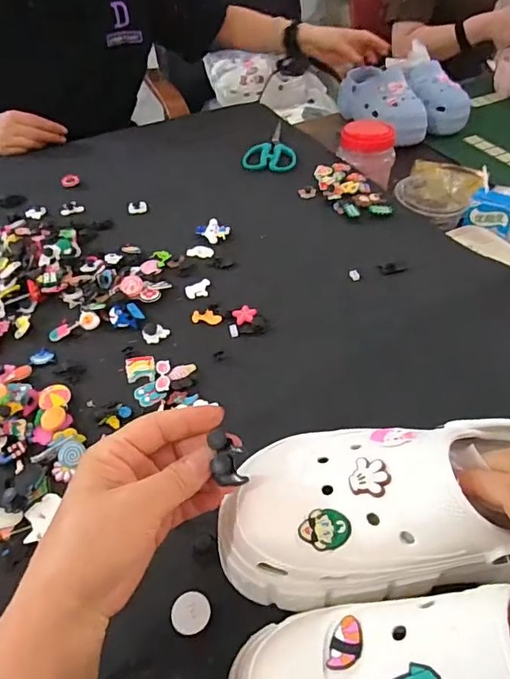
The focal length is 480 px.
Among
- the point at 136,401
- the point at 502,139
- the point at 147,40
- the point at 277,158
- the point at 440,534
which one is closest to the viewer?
the point at 440,534

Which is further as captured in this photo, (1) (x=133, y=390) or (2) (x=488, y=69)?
(2) (x=488, y=69)

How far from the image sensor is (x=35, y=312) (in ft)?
1.743

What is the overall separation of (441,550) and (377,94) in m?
1.027

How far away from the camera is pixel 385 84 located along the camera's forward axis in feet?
3.391

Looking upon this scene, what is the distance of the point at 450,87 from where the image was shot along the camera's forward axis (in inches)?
41.58

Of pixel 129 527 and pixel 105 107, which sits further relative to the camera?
pixel 105 107

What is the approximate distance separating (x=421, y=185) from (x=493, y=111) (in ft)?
2.181

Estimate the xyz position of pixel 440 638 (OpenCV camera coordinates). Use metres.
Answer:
(0.087, 0.141, 0.226)

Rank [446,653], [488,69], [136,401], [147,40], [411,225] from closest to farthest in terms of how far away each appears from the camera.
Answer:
1. [446,653]
2. [136,401]
3. [411,225]
4. [147,40]
5. [488,69]

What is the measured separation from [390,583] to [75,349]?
0.363 metres

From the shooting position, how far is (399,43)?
1.363m

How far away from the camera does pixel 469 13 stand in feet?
4.362

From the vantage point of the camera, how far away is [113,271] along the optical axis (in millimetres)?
557

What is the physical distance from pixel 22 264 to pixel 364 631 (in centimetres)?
51.4

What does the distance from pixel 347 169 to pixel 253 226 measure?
21.7 centimetres

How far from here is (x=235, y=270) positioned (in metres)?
0.578

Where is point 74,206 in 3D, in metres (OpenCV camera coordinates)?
(-0.254, -0.187, 0.686)

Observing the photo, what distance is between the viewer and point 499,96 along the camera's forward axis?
1.263 meters

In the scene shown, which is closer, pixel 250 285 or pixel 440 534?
pixel 440 534

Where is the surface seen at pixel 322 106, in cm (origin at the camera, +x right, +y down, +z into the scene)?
(19.6, -67.9, 139.8)

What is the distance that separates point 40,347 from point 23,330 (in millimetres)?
30

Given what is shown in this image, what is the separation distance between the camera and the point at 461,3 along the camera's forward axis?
133.5cm
